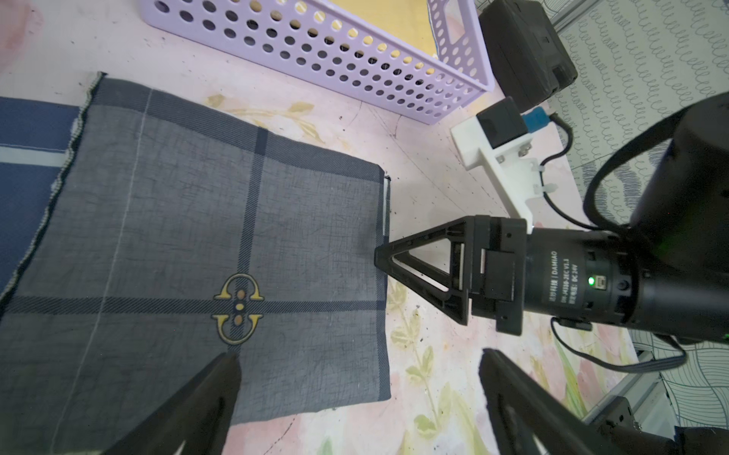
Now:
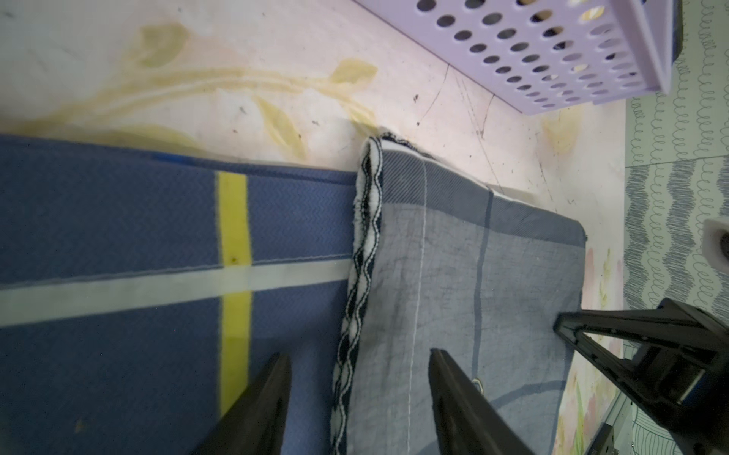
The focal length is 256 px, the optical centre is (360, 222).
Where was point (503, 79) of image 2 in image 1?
[395, 102]
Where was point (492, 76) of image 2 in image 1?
[388, 102]
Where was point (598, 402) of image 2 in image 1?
[599, 372]
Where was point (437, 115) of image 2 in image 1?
[357, 126]
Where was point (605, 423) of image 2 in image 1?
[618, 396]
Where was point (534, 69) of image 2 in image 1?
[408, 94]
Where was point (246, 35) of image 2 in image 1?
[247, 96]
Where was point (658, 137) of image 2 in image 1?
[592, 138]
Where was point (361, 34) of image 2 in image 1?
[303, 91]
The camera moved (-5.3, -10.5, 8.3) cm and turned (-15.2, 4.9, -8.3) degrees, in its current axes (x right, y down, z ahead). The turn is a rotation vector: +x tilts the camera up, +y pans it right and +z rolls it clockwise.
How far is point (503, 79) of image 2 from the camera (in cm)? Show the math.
In image 1: (395, 102)
Lens distortion: small, but non-square pixels can throw off triangulation
Depth ≈ 16.7 cm
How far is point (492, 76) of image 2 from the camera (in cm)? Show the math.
In image 1: (388, 102)
Lens distortion: small, but non-square pixels can throw off triangulation
Depth ≈ 16.4 cm
